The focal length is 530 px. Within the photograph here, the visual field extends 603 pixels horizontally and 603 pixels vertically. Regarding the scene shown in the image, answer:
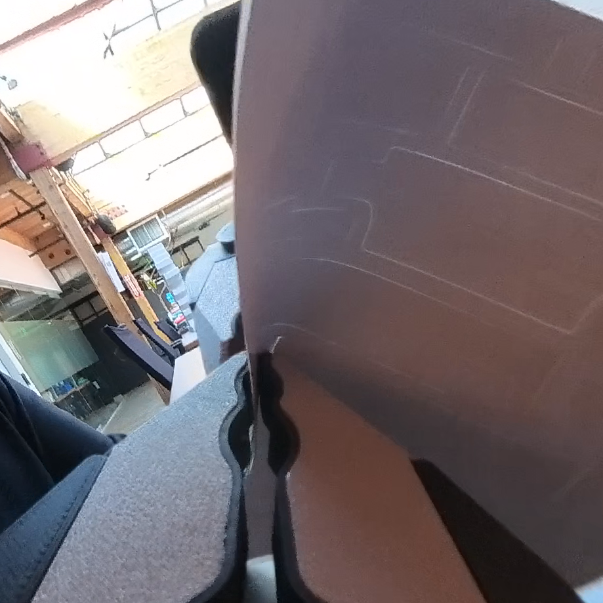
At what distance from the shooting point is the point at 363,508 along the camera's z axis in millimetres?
81

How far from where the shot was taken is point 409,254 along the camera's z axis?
10.9cm

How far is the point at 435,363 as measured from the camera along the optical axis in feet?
0.382

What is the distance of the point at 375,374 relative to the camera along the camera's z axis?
12.2 cm

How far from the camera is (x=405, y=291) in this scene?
112 mm

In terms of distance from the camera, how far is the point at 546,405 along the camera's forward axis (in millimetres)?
112

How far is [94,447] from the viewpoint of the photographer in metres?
0.426

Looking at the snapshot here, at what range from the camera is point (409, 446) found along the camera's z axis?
12.8 centimetres

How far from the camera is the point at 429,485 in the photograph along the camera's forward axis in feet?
0.285

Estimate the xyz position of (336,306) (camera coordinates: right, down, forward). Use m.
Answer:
(0.007, 0.003, 0.118)
